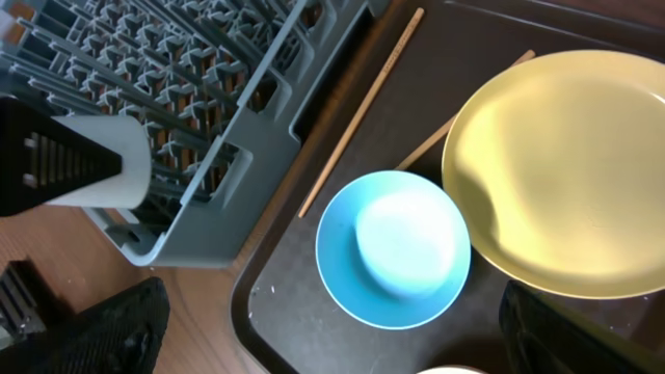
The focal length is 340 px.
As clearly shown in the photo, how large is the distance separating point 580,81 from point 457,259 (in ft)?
0.566

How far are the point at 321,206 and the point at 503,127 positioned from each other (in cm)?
17.7

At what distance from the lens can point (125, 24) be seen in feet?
1.584

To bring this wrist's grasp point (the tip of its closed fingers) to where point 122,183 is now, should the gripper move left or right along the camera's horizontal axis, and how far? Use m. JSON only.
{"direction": "left", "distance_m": 0.141}

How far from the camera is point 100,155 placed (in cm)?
21.7

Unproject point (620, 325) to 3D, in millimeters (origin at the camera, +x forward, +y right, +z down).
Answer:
(234, 204, 98)

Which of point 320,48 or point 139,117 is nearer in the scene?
point 320,48

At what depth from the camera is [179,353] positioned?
36.9 cm

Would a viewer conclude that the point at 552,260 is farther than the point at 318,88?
No

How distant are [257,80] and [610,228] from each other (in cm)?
28.9

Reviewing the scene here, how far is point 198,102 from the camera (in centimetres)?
39.3

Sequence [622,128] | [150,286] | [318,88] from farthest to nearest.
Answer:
1. [318,88]
2. [622,128]
3. [150,286]

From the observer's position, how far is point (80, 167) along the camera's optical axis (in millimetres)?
211

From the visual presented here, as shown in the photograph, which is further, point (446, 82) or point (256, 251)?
point (256, 251)

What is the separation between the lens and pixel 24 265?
0.497 metres

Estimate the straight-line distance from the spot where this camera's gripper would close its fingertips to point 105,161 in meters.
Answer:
0.199

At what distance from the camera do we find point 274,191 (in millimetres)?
360

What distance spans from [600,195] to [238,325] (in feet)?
1.107

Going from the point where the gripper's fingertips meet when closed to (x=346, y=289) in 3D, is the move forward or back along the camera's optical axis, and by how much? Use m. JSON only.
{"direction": "forward", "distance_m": 0.186}

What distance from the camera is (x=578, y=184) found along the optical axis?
257mm

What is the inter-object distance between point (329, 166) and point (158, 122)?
0.233 metres

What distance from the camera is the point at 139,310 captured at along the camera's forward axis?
85mm

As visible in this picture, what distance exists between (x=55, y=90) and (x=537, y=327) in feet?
1.814

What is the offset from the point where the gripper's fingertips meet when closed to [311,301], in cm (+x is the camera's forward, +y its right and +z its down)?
(22.7, -1.7, 7.6)

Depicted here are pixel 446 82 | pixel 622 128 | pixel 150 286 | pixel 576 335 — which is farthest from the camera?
pixel 446 82

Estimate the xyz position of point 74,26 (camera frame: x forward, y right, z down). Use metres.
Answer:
(0.528, -0.404, -0.252)

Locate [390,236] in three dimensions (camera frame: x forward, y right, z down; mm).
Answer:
(301, 54, 45)
